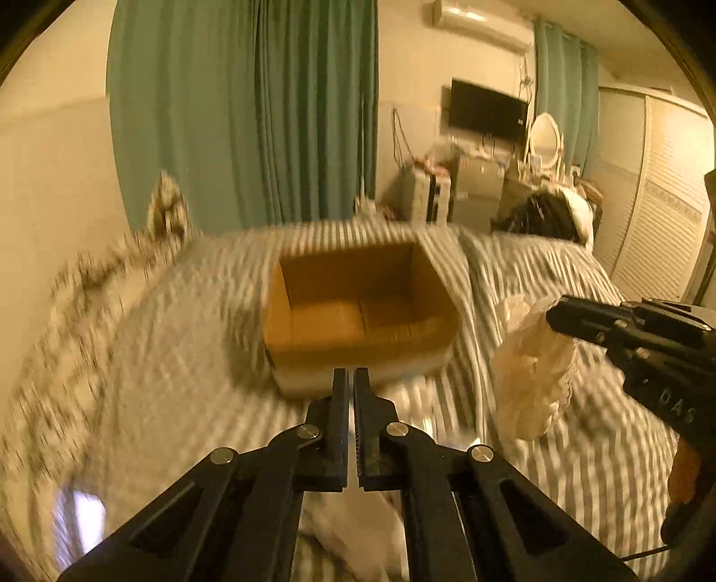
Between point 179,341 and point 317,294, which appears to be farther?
point 317,294

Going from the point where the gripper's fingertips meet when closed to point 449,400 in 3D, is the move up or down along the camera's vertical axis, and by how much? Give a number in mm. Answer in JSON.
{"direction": "down", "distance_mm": 85}

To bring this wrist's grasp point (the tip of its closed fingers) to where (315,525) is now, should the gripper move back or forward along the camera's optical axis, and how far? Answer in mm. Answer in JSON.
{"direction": "forward", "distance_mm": 48}

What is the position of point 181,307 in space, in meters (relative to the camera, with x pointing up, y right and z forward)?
(-0.002, -0.276, 0.399)

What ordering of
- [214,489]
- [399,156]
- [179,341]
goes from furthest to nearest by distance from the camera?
1. [399,156]
2. [179,341]
3. [214,489]

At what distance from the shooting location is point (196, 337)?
376 millimetres

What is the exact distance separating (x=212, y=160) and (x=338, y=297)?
3.926 feet

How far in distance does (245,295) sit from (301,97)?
2034 mm

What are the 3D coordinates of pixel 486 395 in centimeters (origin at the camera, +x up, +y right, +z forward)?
(-11.5, 17.9, 30.9)

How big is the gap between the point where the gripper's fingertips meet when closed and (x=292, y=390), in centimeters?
20.6

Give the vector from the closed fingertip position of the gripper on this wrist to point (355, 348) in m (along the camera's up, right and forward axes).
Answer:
(-0.008, 0.008, 0.145)

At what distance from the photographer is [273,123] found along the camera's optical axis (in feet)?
5.911

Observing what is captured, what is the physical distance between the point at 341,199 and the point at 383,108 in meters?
0.874

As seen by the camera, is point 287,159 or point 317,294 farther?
point 287,159

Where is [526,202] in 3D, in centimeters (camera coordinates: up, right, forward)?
(55.8, 96.6, 117.6)

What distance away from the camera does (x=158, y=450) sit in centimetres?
18.6

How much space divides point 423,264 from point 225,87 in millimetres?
1579

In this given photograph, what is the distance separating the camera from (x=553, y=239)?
1085 mm

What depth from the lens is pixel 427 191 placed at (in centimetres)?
171.2

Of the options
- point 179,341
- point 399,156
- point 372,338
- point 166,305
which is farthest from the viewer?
point 399,156

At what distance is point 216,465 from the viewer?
0.061m

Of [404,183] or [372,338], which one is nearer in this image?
[372,338]

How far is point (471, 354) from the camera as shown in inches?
13.23

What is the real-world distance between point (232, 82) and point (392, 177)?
1444 millimetres

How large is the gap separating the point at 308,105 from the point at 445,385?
7.325 ft

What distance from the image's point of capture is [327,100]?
171.1cm

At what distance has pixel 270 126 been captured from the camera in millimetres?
1800
